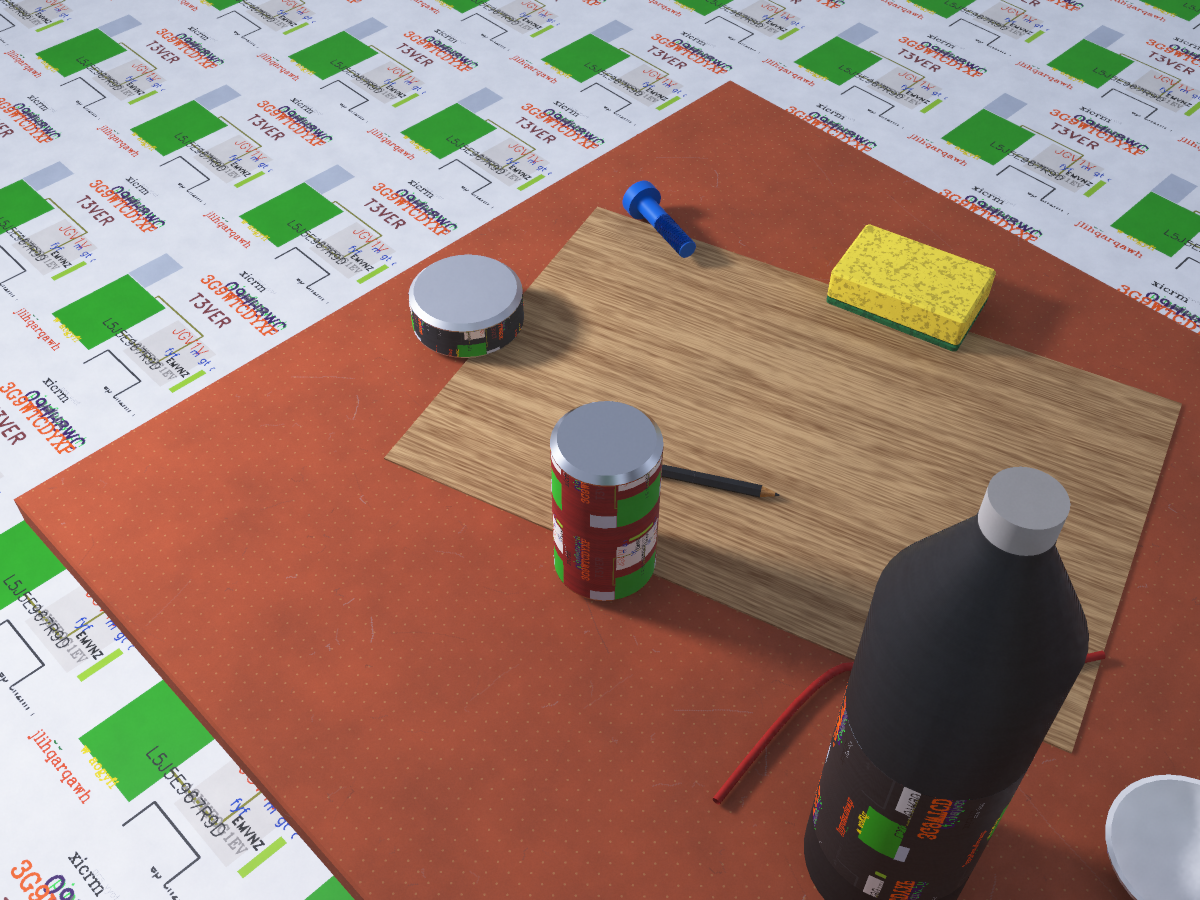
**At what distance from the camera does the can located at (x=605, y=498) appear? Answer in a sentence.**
The can located at (x=605, y=498) sits about 736 millimeters away.

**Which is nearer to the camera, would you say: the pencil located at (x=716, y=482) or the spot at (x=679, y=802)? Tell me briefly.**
the spot at (x=679, y=802)

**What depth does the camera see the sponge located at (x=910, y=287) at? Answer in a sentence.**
That's 968 millimeters.

